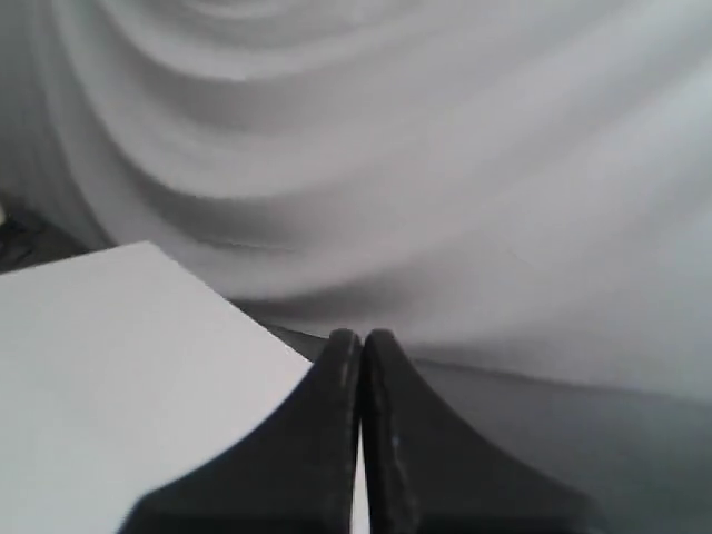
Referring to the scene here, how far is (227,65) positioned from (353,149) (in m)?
0.160

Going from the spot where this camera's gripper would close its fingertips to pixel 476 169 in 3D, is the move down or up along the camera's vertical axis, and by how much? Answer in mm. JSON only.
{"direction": "up", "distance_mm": 91}

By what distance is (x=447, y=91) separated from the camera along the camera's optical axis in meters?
0.412

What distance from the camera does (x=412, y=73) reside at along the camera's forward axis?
0.423 m

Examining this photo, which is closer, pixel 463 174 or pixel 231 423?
pixel 231 423

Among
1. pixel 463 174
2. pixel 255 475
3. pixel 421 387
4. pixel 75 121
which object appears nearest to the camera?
pixel 255 475

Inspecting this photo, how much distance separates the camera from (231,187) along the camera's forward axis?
0.558 m

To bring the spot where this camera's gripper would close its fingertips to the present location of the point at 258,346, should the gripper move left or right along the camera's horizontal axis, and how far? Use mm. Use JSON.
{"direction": "left", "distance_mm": 81}

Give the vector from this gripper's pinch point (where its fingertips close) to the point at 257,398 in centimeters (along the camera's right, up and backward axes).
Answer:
(-7.3, -7.9, -28.3)

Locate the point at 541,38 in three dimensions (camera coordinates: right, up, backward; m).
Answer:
(0.123, 0.136, -0.364)

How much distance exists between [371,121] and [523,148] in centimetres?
13.1

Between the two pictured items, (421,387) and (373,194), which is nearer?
(421,387)

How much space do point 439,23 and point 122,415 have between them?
1.144 ft

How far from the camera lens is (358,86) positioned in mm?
450

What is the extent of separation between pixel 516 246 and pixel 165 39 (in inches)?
16.10

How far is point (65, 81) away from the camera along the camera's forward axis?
0.694 metres

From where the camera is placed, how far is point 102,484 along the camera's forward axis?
0.321 m

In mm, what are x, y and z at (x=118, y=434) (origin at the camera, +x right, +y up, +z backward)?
(-151, -120, -353)

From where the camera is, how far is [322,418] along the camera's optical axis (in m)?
0.078

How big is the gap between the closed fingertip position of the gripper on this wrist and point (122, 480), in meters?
0.269

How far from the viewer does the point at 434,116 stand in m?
0.421

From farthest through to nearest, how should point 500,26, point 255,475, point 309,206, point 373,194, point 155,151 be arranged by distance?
point 155,151 → point 309,206 → point 373,194 → point 500,26 → point 255,475

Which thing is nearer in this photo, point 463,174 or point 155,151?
point 463,174

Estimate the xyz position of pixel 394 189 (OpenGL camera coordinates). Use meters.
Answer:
(0.033, 0.047, -0.457)

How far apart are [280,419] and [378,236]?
405mm

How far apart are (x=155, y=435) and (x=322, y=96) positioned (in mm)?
295

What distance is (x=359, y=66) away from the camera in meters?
0.442
